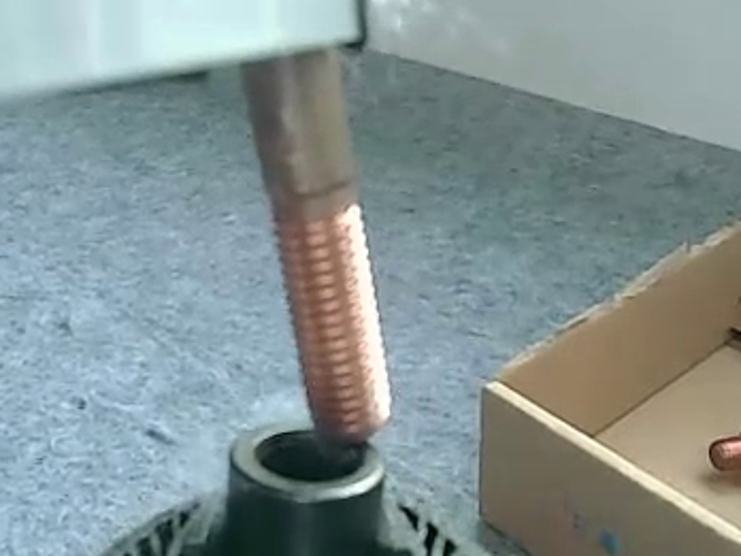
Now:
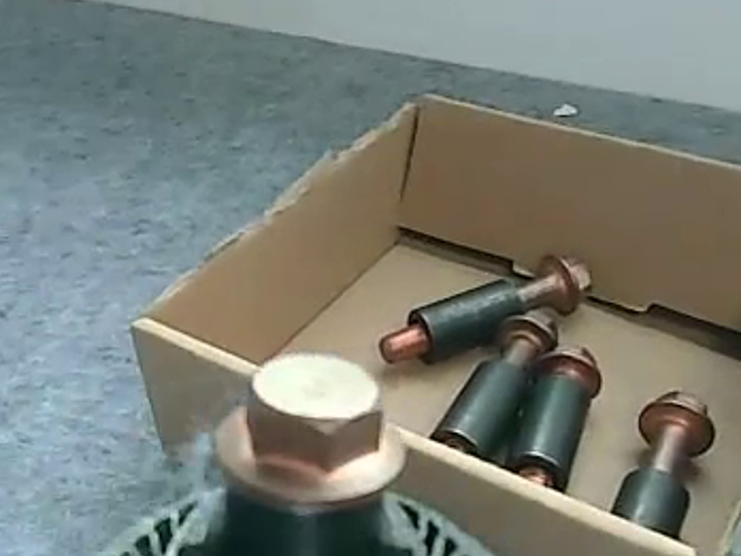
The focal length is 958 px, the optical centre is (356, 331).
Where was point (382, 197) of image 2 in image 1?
[723, 295]
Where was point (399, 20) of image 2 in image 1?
[739, 115]
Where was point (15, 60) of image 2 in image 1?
[351, 113]
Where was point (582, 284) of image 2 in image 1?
out of view
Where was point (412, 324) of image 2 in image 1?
out of view
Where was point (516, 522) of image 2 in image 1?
out of view
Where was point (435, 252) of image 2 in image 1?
out of view
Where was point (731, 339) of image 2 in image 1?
out of view
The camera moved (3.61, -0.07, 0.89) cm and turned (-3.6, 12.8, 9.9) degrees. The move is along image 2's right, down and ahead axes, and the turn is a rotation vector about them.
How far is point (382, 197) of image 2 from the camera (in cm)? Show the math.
Match in image 1: (723, 295)
Lens distortion: small
With the camera's turn undone = (723, 295) rotated by (3.6, -12.8, -9.9) degrees = (480, 197)
Shift in x = 480 - 382 = 98 px
Pixels from centre = 480 - 356 = 124 px
Depth = (focal length × move right - pixels from centre × move ahead) / shift = (958 × 3.61 - 124 × 0.89) / 98 = (3458.38 - 110.36) / 98 = 3348.02 / 98 = 34.2 cm
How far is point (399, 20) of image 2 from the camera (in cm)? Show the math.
Match in image 1: (739, 115)
Lens distortion: small
With the camera's turn undone = (739, 115) rotated by (3.6, -12.8, -9.9) degrees = (468, 22)
Shift in x = 468 - 399 = 69 px
Pixels from centre = 468 - 356 = 112 px
Depth = (focal length × move right - pixels from centre × move ahead) / shift = (958 × 3.61 - 112 × 0.89) / 69 = (3458.38 - 99.68) / 69 = 3358.7 / 69 = 48.7 cm
